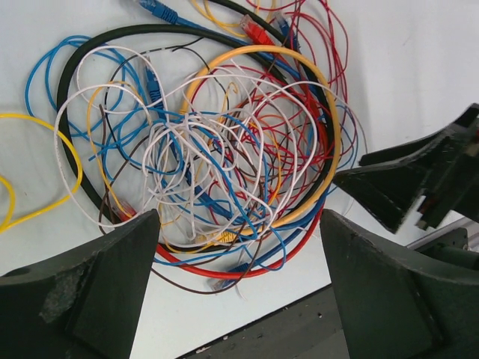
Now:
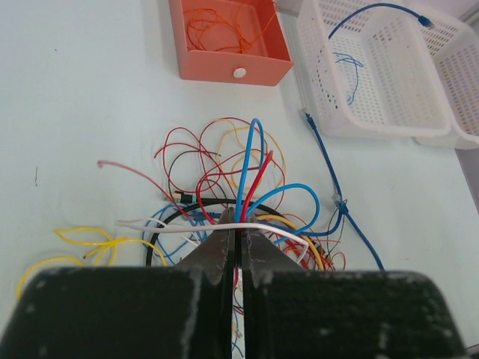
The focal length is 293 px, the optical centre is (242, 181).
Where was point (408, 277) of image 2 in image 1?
on the gripper
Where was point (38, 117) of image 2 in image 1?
out of view
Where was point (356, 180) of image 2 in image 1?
[363, 28]
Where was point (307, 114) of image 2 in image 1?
out of view
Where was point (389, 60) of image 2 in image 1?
out of view
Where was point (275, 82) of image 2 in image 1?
out of view
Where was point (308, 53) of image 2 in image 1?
out of view
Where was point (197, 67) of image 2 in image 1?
out of view
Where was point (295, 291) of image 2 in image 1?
on the gripper
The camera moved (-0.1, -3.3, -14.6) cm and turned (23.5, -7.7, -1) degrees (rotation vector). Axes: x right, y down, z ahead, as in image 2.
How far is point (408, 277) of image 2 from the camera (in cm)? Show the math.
Same point in image 1: it moves with the camera, so can't triangulate
Depth by eye ~ 3.3 cm
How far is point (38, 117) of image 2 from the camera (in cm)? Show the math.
Same point in image 1: out of view, so can't triangulate
Depth by eye ~ 37.5 cm
